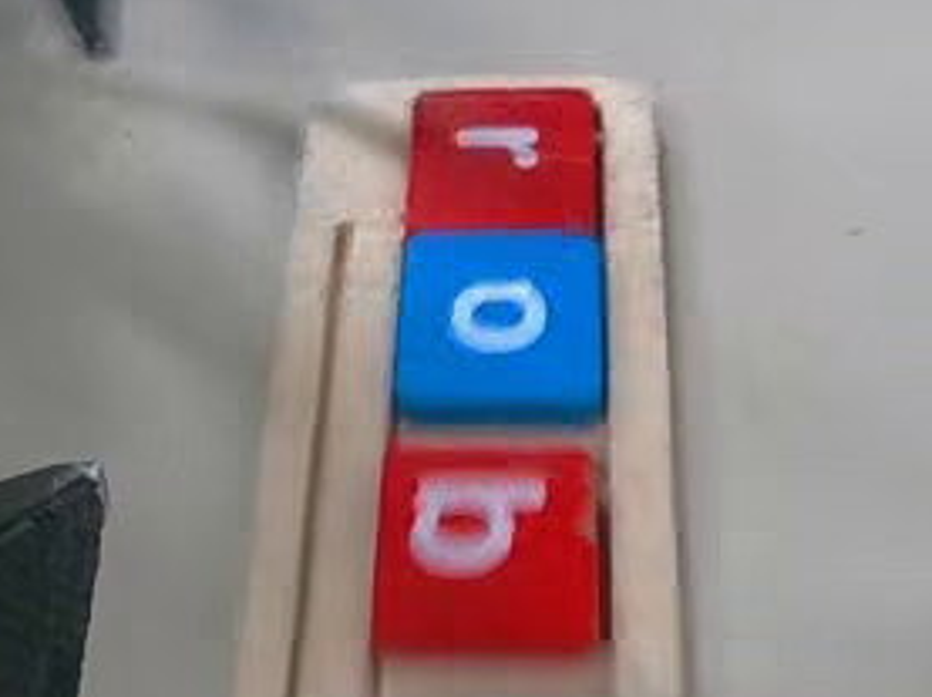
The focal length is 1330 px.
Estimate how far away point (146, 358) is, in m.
0.216
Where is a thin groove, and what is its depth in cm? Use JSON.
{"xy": [344, 234], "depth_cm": 22.8}
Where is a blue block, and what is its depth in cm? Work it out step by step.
Pixel: (503, 311)
Edges: (398, 328), (603, 328)
Apparent size = 603 - 398 = 205 px
True size: about 3.1 cm
Distance from the camera = focal length * true size / apparent size = 1330 * 3.1 / 205 = 20.1 cm
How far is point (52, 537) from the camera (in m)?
0.089
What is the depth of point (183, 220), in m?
0.231
